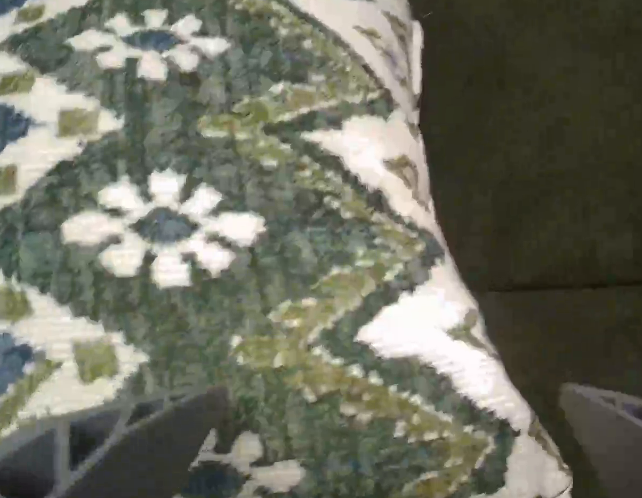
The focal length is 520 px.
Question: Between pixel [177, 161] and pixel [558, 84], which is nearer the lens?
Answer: Pixel [177, 161]

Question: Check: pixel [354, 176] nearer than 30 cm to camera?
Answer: Yes

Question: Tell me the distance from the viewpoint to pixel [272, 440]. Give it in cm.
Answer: Around 16.7 cm

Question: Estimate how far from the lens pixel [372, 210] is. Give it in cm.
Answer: Around 20.7 cm

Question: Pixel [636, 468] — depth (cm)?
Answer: Around 7.8 cm

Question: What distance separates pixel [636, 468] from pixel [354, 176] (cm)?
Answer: Around 15.2 cm

